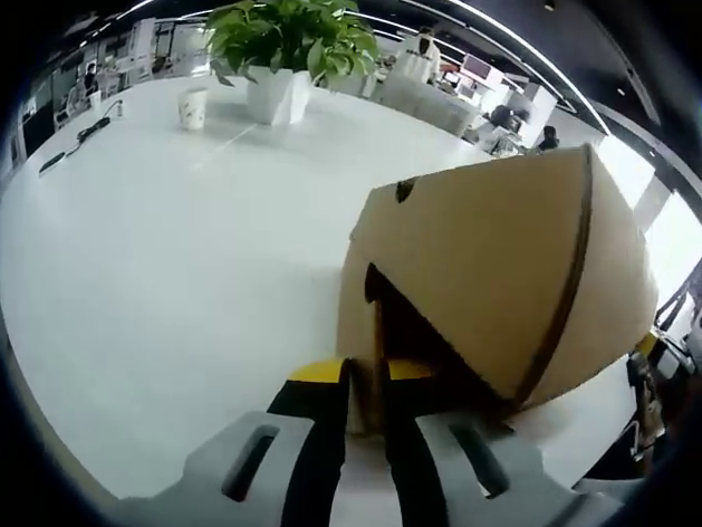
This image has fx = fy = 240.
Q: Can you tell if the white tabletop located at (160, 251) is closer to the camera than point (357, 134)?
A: yes
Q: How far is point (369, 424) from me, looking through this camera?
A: The depth is 8.2 centimetres.
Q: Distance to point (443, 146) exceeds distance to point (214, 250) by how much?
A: Around 44.7 centimetres, I think.
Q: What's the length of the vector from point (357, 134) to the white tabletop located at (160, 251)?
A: ~46.6 centimetres
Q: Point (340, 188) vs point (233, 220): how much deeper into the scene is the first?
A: I'd say 9.0 centimetres.
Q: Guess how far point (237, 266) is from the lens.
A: Approximately 19.8 centimetres.
